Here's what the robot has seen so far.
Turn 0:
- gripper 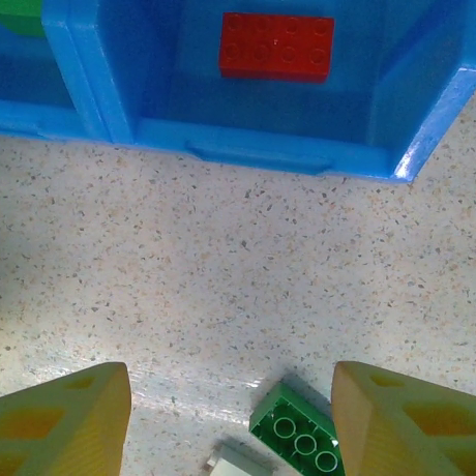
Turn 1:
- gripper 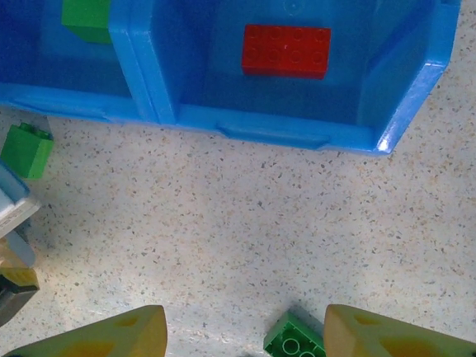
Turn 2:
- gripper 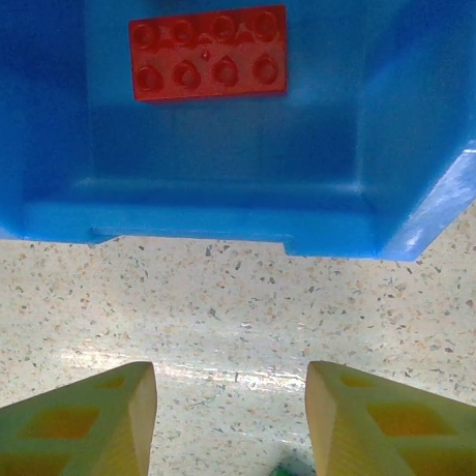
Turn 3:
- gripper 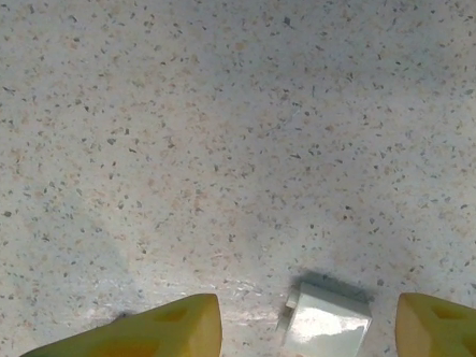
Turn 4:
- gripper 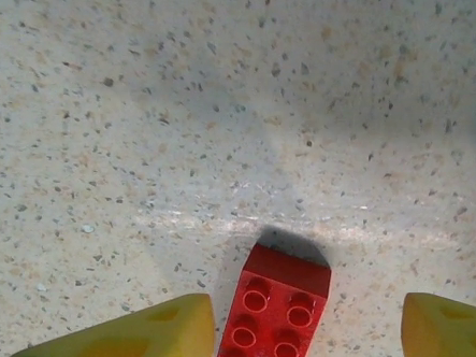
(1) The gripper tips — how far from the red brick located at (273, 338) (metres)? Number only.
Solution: 0.066
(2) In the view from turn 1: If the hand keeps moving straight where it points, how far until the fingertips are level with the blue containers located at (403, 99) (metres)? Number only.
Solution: 0.102
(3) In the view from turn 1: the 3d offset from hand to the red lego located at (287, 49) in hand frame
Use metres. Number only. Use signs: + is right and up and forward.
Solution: (0.033, 0.068, 0.194)
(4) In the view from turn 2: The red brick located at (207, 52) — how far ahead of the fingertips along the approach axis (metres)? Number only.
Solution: 0.106
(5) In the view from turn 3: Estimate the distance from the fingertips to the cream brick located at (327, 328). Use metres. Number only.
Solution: 0.129
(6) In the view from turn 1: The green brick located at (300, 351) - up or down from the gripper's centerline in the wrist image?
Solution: down
